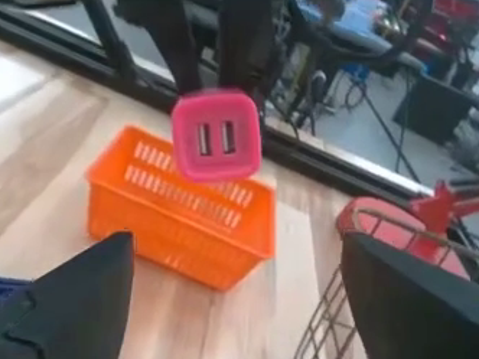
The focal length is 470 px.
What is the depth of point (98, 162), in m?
0.37
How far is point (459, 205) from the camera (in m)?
0.52
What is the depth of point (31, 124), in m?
0.49
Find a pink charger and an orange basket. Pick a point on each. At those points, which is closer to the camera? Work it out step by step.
Pink charger: at (214, 116), depth: about 17.8 cm
Orange basket: at (208, 254), depth: about 36.0 cm
Comparison: 17.8 < 36.0
Closer: pink charger
